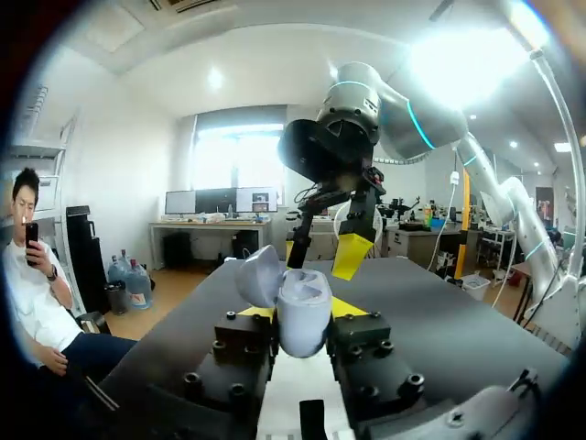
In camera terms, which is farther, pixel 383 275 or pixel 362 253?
pixel 383 275

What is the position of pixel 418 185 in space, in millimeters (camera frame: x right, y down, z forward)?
(1920, -634, 2696)

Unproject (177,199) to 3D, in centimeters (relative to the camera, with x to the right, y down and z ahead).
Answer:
(-182.7, -36.7, 239.2)

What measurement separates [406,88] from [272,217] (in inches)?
105.50

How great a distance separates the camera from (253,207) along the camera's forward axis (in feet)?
8.173

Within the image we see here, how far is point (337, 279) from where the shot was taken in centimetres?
51.2

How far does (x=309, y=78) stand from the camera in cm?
195.6

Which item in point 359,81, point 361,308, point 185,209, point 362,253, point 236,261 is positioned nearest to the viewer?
point 362,253

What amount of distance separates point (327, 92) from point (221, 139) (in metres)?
1.839

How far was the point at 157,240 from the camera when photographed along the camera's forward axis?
2244mm

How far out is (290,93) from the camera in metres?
2.314

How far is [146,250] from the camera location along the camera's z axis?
201.0 cm

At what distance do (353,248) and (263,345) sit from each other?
0.344ft

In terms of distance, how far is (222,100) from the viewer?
89.88 inches

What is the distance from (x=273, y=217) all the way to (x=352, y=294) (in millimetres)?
2428

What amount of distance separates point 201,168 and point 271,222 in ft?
4.993

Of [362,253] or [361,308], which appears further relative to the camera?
[361,308]

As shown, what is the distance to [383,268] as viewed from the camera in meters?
0.587

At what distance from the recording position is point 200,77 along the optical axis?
5.327 feet

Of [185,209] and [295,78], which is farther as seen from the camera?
[185,209]

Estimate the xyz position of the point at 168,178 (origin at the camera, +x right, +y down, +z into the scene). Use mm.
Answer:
(-2113, -733, 2480)

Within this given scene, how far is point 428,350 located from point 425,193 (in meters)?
3.209

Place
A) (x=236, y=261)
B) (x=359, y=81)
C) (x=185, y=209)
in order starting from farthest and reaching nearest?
(x=185, y=209) → (x=236, y=261) → (x=359, y=81)
